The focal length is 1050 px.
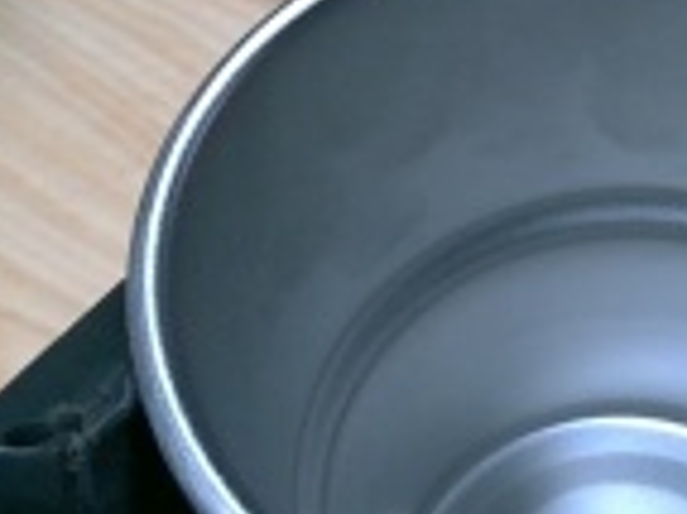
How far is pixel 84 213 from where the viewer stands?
23.4 cm

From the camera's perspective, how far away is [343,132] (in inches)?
3.63

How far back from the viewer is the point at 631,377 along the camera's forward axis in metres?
0.12

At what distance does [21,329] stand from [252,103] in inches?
5.59

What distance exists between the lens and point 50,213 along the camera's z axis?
9.26 inches

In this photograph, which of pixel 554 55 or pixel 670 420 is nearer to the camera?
pixel 554 55

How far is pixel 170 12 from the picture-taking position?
0.28 metres

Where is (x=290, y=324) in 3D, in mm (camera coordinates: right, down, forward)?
(-4, 6, 94)

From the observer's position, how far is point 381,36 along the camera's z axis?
0.297 ft

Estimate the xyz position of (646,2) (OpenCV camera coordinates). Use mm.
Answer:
(28, -23, 93)

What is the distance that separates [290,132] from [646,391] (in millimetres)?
58

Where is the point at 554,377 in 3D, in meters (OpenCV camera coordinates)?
(0.025, 0.014, 0.122)

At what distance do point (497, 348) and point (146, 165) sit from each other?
140 mm

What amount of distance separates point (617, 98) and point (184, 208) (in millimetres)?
44

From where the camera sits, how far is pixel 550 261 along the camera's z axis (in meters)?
0.11

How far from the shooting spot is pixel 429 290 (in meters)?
0.11

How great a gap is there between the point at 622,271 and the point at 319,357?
0.04 meters

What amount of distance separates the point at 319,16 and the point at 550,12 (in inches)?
0.85

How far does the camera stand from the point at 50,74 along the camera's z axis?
0.27 m
